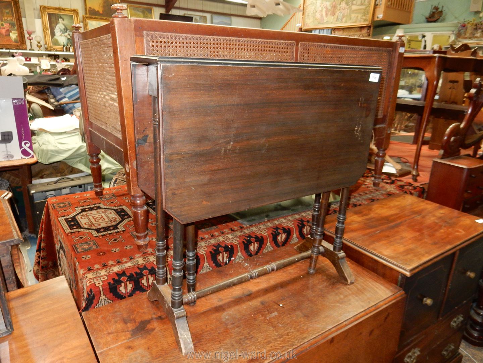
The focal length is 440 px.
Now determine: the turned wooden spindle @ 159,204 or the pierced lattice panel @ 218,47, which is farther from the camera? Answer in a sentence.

It would be the pierced lattice panel.

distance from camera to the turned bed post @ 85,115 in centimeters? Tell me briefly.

About 168 centimeters.

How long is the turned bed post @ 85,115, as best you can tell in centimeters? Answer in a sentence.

I make the turned bed post @ 85,115 about 67 centimeters.

